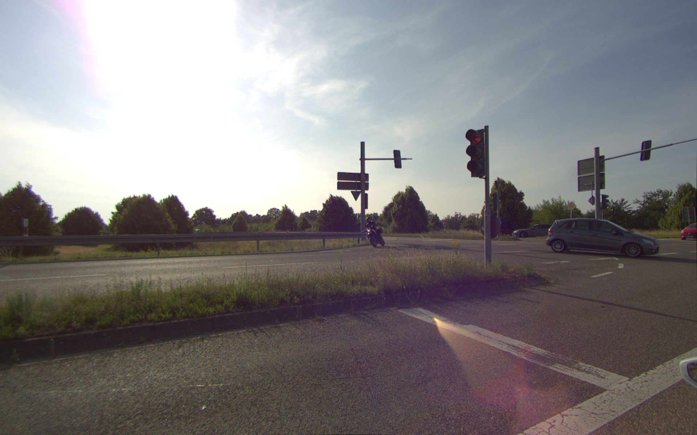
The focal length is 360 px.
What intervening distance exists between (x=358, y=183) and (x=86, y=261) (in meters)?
18.8

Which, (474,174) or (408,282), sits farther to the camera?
(474,174)

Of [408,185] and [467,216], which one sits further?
[467,216]

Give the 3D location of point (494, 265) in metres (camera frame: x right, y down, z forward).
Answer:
(3.31, 1.01, 8.22)

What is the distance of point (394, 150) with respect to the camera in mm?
28389

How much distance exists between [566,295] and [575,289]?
2.65ft

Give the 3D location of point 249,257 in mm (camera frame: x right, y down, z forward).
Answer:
(-3556, 1256, 12533)

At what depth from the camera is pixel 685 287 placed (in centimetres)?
794

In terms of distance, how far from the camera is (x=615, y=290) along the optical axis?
745 cm

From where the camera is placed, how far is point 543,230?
17.5 metres

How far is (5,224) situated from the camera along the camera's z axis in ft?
79.0

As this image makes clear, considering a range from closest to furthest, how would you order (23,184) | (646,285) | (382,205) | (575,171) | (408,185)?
(646,285) → (23,184) → (575,171) → (408,185) → (382,205)

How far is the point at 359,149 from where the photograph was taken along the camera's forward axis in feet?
88.9

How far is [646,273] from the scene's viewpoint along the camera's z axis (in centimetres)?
984

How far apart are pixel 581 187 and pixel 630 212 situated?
5509 centimetres

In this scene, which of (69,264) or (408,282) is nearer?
(408,282)

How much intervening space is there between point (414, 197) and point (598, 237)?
41.4 m

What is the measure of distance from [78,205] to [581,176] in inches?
3424

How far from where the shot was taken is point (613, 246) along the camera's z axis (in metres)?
15.5

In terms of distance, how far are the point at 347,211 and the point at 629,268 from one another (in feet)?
187

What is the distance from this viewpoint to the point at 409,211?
55.6m

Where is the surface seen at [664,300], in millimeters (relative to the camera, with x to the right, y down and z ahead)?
(5852, 1447, 6685)

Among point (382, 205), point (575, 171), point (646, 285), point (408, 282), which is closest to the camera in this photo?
point (408, 282)
